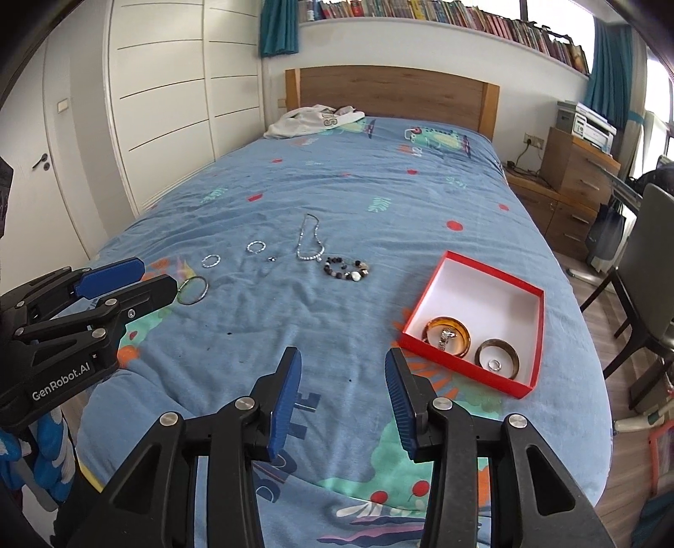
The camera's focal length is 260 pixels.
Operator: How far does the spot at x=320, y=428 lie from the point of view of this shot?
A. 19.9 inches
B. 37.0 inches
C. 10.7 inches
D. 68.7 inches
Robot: C.
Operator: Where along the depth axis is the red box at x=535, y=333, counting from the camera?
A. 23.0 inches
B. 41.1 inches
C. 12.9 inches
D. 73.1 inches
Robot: C.
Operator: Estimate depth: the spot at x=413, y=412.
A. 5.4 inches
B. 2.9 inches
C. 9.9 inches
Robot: B.
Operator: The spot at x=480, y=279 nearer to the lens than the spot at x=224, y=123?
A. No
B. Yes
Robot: B.
